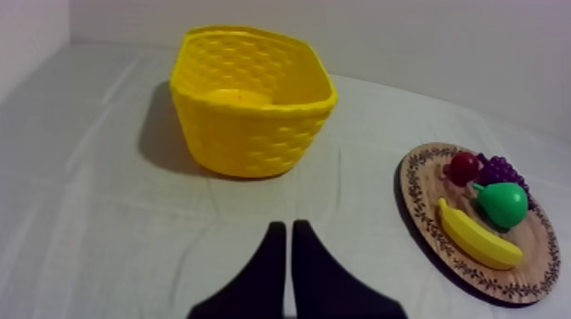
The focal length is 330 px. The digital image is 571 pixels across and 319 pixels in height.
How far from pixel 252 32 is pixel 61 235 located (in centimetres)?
39.4

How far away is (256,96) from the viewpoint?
0.546 meters

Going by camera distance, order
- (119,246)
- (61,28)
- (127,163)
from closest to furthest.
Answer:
(119,246) < (127,163) < (61,28)

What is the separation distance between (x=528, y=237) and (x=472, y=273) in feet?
0.619

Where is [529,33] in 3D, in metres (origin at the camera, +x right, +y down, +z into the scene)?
(0.641, -0.338, 0.634)

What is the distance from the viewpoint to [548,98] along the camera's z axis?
75.2 cm

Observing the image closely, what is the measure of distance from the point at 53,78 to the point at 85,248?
1.283 ft

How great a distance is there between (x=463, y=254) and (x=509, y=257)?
6.8cm

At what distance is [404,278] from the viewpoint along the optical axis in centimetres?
33.5

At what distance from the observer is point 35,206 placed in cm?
28.8

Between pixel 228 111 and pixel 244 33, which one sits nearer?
pixel 228 111

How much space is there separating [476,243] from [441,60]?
19.85 inches

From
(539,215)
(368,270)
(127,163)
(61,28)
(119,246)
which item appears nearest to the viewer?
(119,246)

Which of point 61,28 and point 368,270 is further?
point 61,28

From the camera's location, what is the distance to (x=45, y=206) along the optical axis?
29.4 cm

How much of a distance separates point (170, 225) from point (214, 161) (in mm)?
93

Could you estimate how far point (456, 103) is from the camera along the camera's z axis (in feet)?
2.505

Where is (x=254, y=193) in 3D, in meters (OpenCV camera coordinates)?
(-0.037, 0.038, 0.391)

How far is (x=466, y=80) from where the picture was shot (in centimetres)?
72.7

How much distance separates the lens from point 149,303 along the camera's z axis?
0.254 meters

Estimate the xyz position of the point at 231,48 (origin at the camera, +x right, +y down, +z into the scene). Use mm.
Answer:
(-86, -181, 498)

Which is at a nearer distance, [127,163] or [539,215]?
[127,163]

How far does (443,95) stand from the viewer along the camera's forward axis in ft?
2.465
